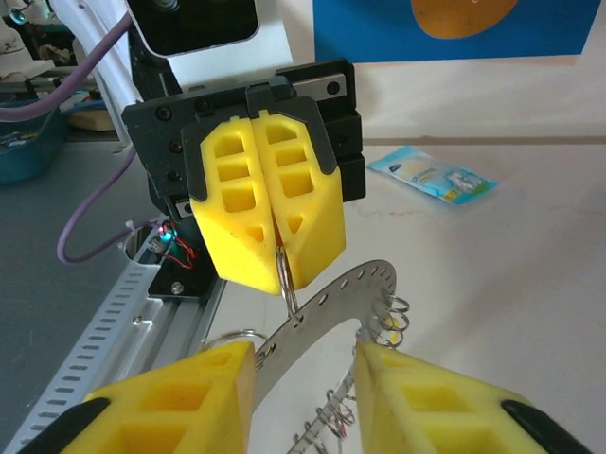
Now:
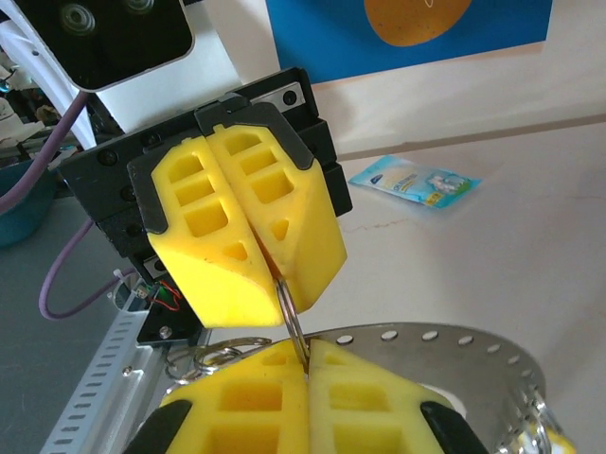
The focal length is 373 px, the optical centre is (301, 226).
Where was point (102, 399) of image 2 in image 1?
[111, 344]
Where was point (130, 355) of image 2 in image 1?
[140, 305]
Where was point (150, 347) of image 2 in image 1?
[160, 300]
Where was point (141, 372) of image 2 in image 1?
[151, 322]
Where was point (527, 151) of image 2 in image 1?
[544, 162]
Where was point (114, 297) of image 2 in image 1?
[124, 248]
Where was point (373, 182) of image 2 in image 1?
[392, 170]
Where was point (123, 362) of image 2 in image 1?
[133, 311]
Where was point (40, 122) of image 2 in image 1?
[50, 61]
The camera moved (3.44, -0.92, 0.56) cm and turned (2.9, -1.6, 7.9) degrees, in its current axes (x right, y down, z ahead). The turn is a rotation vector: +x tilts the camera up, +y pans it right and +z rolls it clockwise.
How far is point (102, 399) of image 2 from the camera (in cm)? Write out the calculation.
Match in image 1: (111, 344)
Lens distortion: small
With the camera's turn undone = (111, 344) rotated by (-2.9, 1.6, -7.9) degrees = (140, 388)
Shift in x = 140 - 102 = 38 px
Pixels from centre = 140 - 301 = -161 px
Depth = (focal length * move right - pixels from centre * move ahead) / shift = (373 * 3.44 - (-161) * 0.56) / 38 = (1283.12 - (-90.16)) / 38 = 1373.28 / 38 = 36.1 cm
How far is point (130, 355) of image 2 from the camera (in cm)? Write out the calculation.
Match in image 1: (140, 305)
Lens distortion: small
With the camera's turn undone = (140, 305) rotated by (-2.9, 1.6, -7.9) degrees = (164, 345)
Shift in x = 164 - 130 = 34 px
Pixels from centre = 164 - 301 = -137 px
Depth = (focal length * move right - pixels from centre * move ahead) / shift = (373 * 3.44 - (-137) * 0.56) / 34 = (1283.12 - (-76.72)) / 34 = 1359.84 / 34 = 40.0 cm
